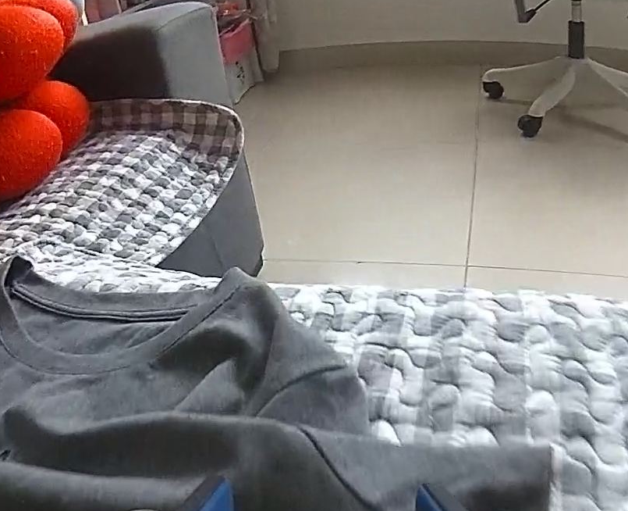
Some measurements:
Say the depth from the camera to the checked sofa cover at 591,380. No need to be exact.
26 cm.

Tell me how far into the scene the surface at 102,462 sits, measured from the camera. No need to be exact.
25 cm.

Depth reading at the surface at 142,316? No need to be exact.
36 cm.

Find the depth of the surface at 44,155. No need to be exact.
64 cm.

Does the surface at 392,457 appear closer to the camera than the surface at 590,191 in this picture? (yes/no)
Yes.

